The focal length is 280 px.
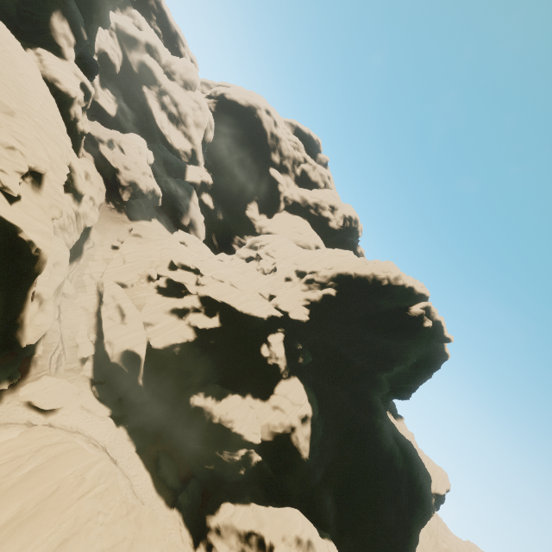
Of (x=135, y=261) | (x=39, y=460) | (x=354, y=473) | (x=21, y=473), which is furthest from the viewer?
(x=354, y=473)

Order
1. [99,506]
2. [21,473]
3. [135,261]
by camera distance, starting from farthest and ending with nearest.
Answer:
[135,261]
[21,473]
[99,506]

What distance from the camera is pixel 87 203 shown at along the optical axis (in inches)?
1442

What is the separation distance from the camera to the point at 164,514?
28.9 metres

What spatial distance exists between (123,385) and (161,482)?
11.5 m

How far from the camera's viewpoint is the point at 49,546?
12.1 m

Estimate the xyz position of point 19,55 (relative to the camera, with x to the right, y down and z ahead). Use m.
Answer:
(-23.18, -19.91, 24.94)

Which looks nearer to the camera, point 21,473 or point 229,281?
point 21,473

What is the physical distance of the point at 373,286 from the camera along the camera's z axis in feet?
141

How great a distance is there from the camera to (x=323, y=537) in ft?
113

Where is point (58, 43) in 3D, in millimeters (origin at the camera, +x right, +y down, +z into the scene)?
(-26853, -28661, 34031)

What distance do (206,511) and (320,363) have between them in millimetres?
24446

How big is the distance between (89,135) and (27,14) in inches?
777

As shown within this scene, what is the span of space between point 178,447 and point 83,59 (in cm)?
6001

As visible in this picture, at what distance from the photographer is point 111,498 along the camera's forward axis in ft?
52.5

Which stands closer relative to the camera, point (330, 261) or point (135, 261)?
point (135, 261)

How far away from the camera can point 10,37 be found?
965 inches

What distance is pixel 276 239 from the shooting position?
6531 centimetres

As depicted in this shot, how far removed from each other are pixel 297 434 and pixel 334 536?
16631 millimetres

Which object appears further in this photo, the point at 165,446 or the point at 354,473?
the point at 354,473

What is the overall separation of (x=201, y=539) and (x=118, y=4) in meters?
119

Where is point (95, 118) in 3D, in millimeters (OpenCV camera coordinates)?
(-41736, -36357, 63750)

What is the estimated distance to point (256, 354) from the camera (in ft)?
125
